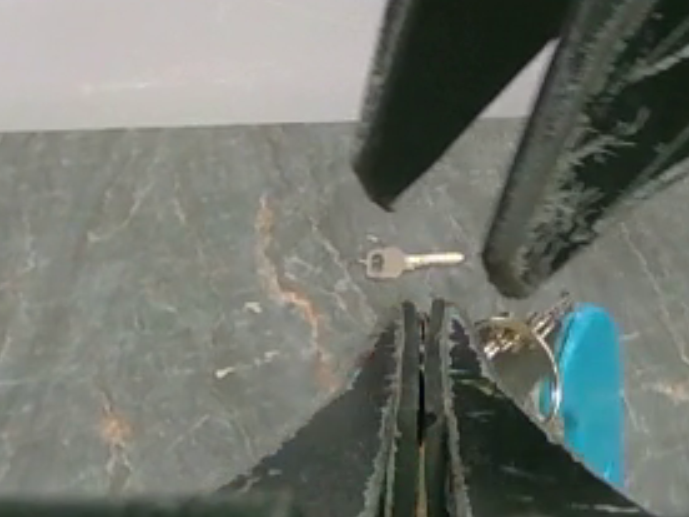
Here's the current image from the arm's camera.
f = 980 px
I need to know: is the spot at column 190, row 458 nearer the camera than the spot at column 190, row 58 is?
yep
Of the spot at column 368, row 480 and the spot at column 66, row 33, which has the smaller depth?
the spot at column 368, row 480
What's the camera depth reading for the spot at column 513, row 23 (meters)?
0.181 m
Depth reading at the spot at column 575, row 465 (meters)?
0.089 m
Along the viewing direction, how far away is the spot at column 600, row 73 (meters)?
0.137 m
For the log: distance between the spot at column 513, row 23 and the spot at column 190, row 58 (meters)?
0.545 m
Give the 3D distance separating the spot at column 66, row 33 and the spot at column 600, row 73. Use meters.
0.625 m
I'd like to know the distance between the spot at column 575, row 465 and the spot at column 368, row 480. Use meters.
0.020 m
